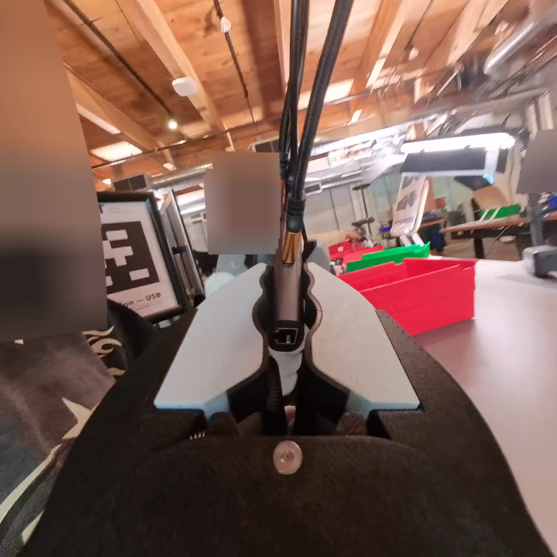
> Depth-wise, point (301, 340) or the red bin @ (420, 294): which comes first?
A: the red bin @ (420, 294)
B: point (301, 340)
B
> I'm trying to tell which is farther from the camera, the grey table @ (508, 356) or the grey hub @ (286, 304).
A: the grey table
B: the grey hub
A
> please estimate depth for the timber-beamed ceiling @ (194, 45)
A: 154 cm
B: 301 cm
B
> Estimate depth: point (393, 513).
4 cm
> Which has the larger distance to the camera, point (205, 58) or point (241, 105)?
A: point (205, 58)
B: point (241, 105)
B
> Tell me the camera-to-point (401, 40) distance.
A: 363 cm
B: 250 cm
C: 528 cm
A
